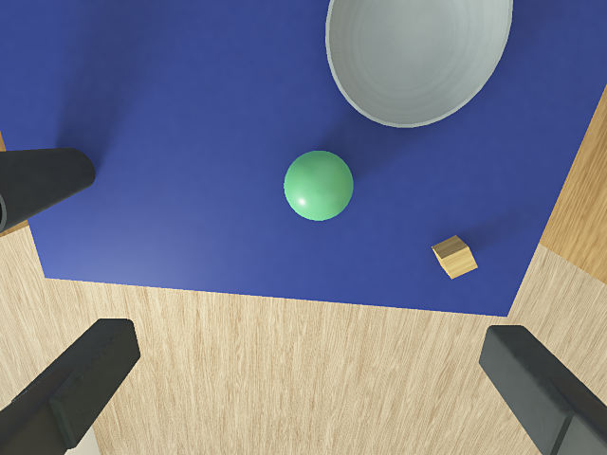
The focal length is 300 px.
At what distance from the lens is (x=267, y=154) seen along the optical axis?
31.1 cm

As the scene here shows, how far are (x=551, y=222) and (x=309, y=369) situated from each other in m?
1.05

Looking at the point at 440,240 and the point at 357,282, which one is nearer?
the point at 440,240

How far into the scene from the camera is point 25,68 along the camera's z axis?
28.7cm

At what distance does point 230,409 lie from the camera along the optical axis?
1.42 metres

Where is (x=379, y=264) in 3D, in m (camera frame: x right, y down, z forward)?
(0.092, 0.045, 0.357)

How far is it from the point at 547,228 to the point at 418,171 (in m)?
0.52

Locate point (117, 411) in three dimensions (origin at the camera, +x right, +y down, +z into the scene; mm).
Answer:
(-914, 905, 1452)

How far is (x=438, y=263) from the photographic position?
354 millimetres

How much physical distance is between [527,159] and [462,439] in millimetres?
1682

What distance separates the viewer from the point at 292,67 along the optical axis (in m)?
0.28

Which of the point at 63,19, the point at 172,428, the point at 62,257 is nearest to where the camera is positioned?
the point at 63,19

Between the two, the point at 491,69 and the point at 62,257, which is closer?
the point at 491,69

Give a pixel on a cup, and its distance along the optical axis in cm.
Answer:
(40, 181), 25.2 cm

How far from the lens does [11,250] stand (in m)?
1.12

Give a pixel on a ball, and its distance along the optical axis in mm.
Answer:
(319,185), 255 mm

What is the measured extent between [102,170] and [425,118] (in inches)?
13.22

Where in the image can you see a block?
(454,257)

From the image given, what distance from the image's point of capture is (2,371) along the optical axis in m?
1.37

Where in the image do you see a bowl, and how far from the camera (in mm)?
(413, 55), 268 mm

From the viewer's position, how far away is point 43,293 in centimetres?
119.1
